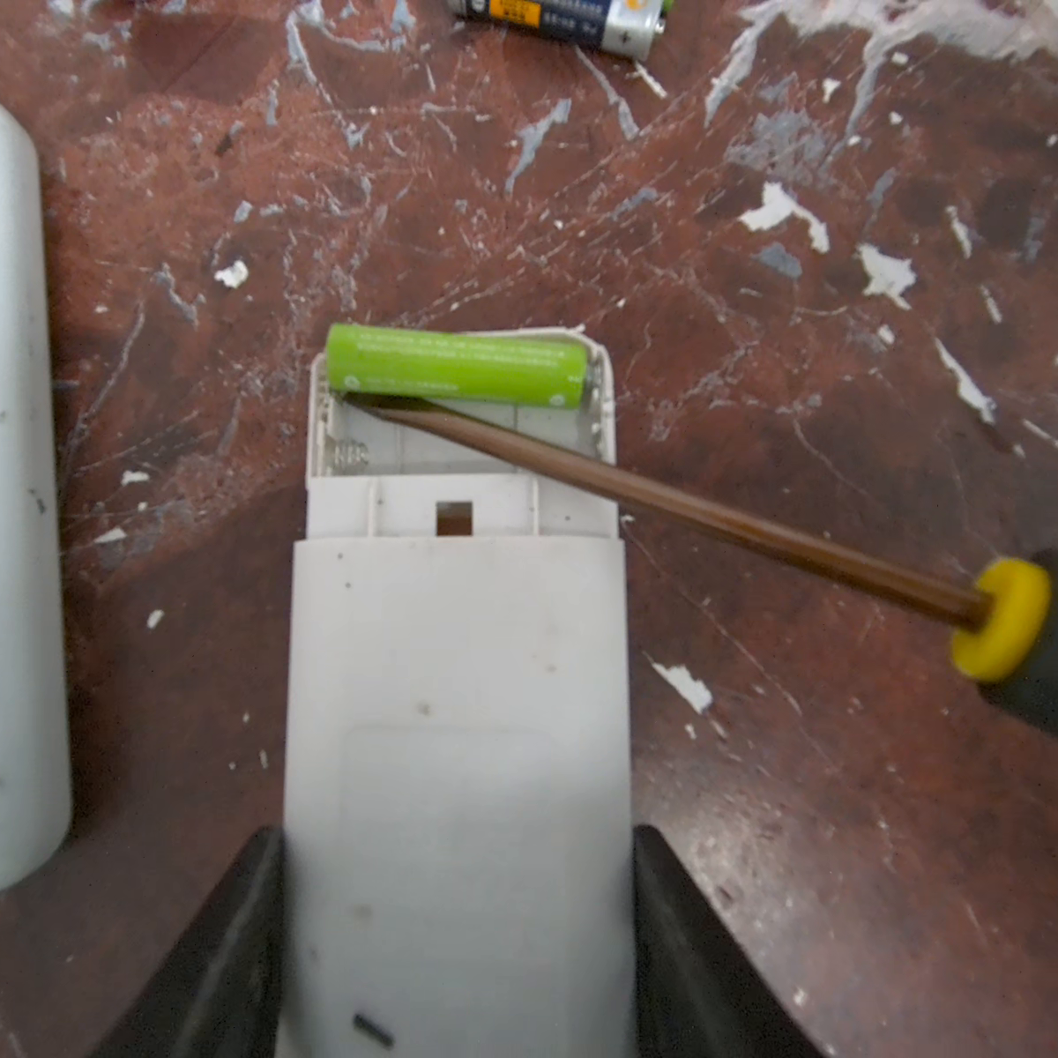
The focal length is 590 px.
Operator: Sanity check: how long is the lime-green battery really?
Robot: ~4.3cm
